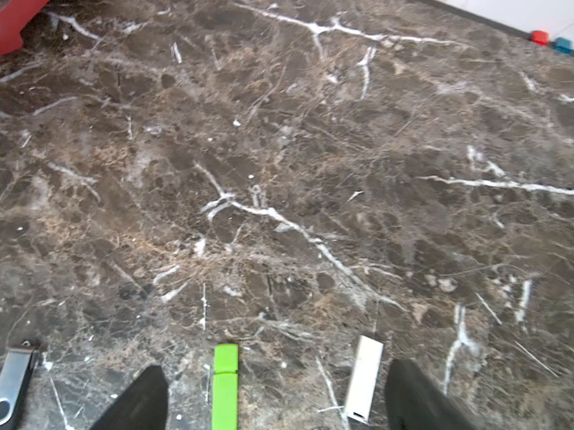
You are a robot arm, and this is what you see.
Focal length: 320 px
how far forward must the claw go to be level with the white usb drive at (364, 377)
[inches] 4.1 in.
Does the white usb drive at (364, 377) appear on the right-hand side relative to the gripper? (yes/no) Yes.
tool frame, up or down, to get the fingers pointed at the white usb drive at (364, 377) Down.
